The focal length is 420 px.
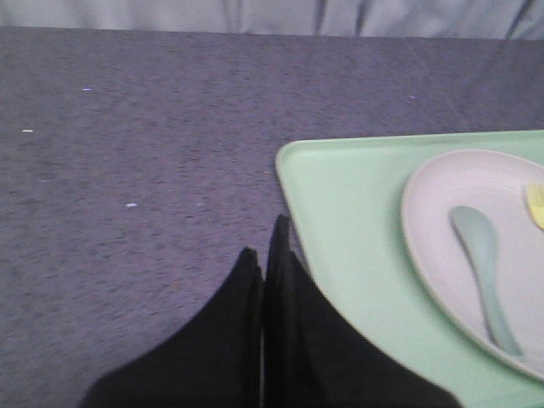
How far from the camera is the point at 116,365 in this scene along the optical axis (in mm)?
278

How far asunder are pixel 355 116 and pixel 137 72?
24.7cm

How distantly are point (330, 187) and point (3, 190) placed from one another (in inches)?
10.92

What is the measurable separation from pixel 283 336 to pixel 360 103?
1.447 feet

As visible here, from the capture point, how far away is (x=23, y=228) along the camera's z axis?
323 mm

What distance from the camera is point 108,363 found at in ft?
0.91

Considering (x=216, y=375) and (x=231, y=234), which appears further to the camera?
(x=231, y=234)

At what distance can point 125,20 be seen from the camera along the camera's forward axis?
1.615ft

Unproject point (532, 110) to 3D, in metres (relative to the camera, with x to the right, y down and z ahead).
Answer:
(0.336, -0.121, 0.540)

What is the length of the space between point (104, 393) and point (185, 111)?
399 millimetres

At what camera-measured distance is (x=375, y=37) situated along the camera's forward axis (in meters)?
0.58

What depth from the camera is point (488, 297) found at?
35.0cm

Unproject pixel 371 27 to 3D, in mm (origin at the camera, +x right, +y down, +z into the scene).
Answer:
(139, -245, 575)

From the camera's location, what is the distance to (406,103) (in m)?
0.50

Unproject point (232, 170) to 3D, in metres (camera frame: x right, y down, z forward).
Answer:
(-0.037, -0.032, 0.394)

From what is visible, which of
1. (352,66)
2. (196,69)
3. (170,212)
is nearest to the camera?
(170,212)

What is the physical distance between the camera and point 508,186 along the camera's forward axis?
1.411ft

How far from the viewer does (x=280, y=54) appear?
1.708ft

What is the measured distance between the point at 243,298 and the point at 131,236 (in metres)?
0.26

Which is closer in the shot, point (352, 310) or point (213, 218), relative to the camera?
point (352, 310)

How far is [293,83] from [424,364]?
1.071 ft

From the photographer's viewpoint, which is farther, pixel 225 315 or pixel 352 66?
pixel 352 66

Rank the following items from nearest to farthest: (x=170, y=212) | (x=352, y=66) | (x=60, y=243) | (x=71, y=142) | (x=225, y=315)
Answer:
(x=225, y=315)
(x=60, y=243)
(x=170, y=212)
(x=71, y=142)
(x=352, y=66)
